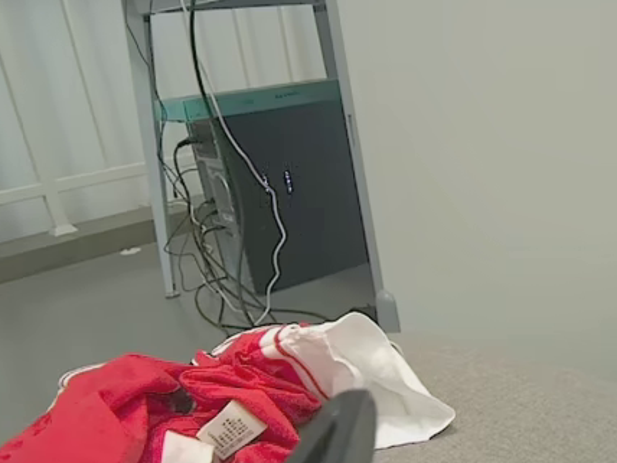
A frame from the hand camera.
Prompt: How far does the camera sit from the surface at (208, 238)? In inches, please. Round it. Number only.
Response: 84

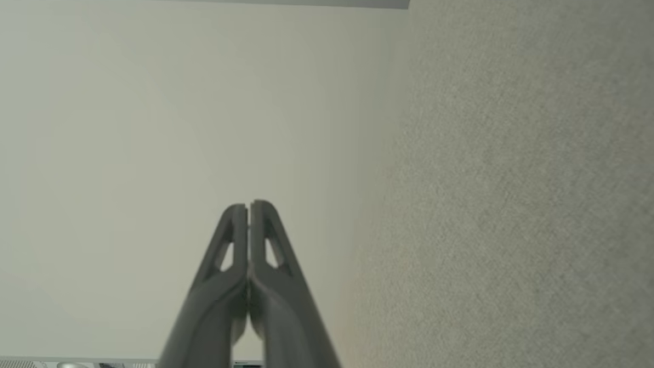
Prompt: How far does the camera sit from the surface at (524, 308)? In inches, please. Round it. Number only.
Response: 8

